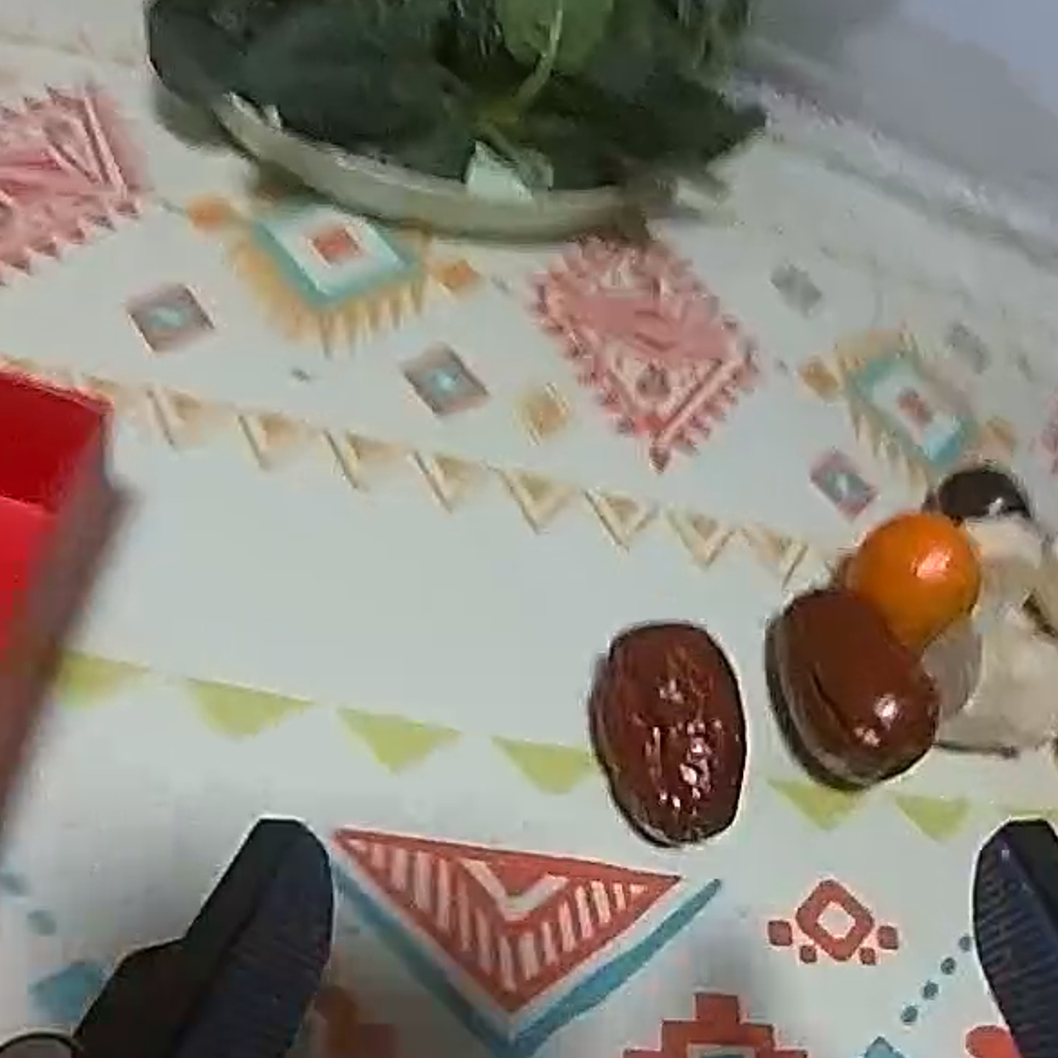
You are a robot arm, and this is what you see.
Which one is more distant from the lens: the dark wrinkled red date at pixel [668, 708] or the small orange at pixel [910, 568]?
The small orange

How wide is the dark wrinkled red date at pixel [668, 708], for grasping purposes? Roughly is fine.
~3 cm

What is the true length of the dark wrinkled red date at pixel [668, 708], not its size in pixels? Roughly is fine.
~4 cm

